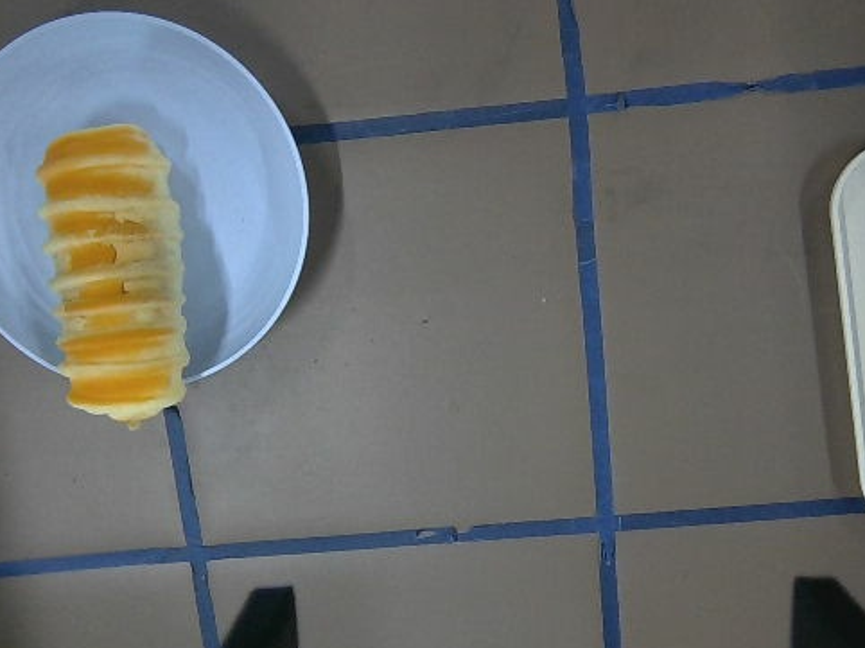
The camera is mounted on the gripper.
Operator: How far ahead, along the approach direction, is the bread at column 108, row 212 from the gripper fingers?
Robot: Approx. 10.6 inches.
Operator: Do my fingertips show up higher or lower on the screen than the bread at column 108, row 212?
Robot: Lower.
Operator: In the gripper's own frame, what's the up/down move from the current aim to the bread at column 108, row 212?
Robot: Up 2.9 inches.
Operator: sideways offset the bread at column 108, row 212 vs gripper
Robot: Left 7.8 inches.
